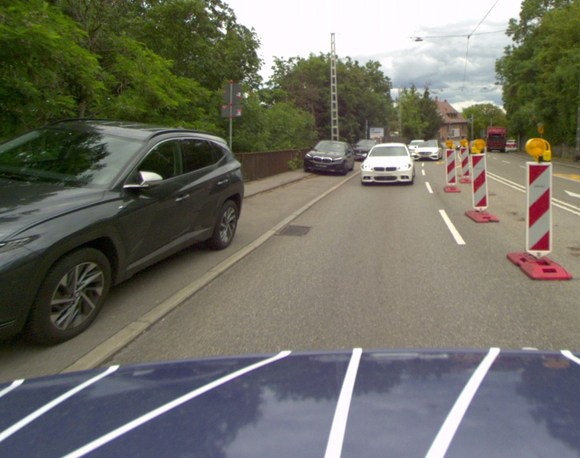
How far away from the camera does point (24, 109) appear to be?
524 centimetres

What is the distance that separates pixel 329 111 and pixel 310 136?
26.3ft

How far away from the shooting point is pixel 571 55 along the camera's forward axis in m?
22.7

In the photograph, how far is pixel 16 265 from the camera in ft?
10.3

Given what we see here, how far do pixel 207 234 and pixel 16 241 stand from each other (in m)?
2.46

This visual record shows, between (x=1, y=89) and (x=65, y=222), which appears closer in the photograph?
(x=65, y=222)

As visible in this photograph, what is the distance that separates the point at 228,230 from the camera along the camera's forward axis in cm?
620

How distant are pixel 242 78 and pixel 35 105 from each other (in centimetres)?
1349

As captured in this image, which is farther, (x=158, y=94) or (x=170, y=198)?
(x=158, y=94)

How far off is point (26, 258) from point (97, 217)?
26.7 inches

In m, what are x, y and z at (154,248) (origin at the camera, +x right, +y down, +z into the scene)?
(-1.29, 0.15, 4.46)

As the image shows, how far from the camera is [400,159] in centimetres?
1473

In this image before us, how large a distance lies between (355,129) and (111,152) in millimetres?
37115

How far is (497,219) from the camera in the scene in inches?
310

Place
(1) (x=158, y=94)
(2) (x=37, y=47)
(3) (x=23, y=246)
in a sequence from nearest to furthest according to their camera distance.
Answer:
(3) (x=23, y=246) → (2) (x=37, y=47) → (1) (x=158, y=94)

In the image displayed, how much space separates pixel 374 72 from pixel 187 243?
4436 cm

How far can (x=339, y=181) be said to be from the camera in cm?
1580

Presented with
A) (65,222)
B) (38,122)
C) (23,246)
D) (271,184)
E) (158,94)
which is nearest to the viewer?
(23,246)

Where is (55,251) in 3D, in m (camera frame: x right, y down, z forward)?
(-1.61, 0.12, 3.29)

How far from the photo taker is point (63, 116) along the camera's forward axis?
526 cm

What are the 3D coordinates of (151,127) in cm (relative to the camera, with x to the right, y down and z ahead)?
(-348, -266, 1093)

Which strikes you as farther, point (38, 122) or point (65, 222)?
point (38, 122)

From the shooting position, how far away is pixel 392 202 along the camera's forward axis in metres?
10.7
